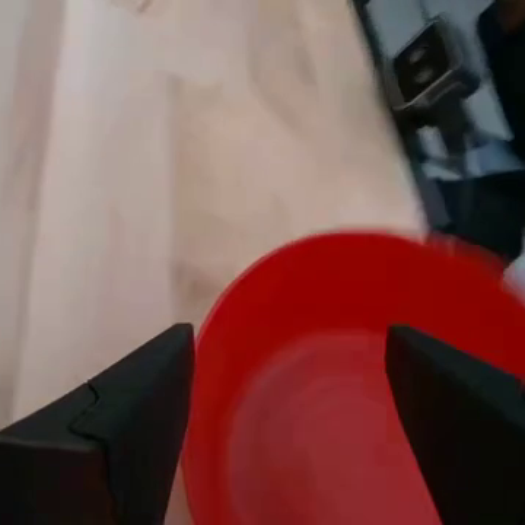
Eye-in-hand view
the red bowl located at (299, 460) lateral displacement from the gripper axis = 6 millimeters right
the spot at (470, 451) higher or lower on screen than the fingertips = lower
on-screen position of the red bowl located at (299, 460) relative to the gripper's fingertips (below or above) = below
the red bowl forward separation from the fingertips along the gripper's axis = 29 millimeters
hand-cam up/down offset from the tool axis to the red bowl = 58 millimeters down
